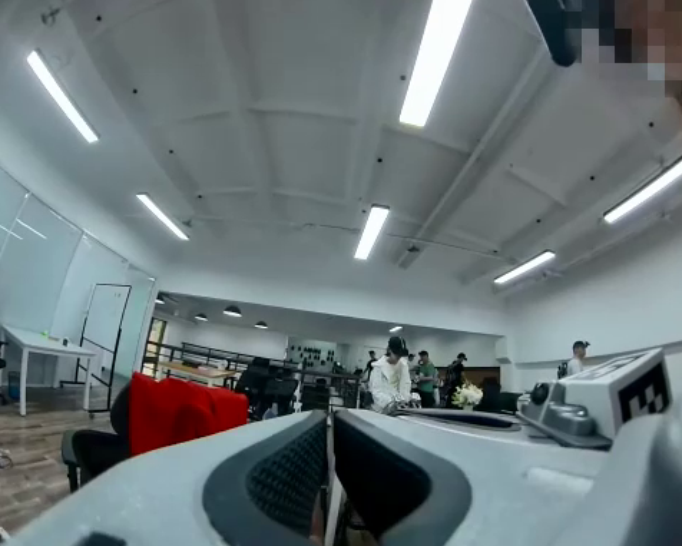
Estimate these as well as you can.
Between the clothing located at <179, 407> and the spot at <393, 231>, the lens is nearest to the clothing located at <179, 407>.
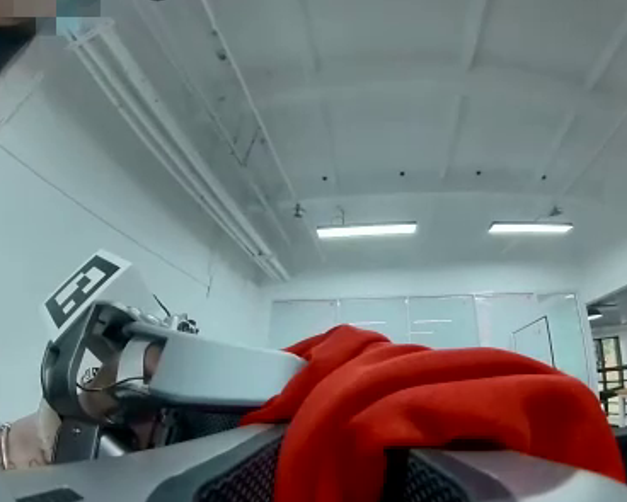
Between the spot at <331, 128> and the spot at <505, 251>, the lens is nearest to the spot at <331, 128>.
